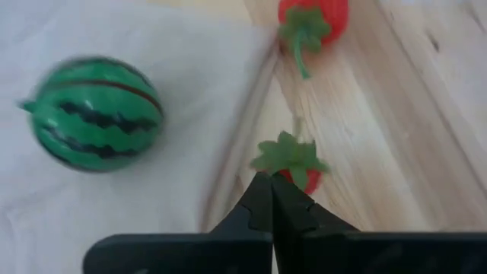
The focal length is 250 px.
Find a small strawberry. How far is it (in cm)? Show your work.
Position in the image: (288, 158)
Opposite edges: (259, 143), (322, 172)
Apparent size = √((322 − 259)² + (172 − 143)²) = 69 px
True size ≈ 4.1 cm
Distance = focal length × true size ÷ apparent size = 250 × 4.1 ÷ 69 = 14.9 cm
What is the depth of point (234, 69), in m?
0.150
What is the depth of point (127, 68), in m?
0.127
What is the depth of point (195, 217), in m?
0.139
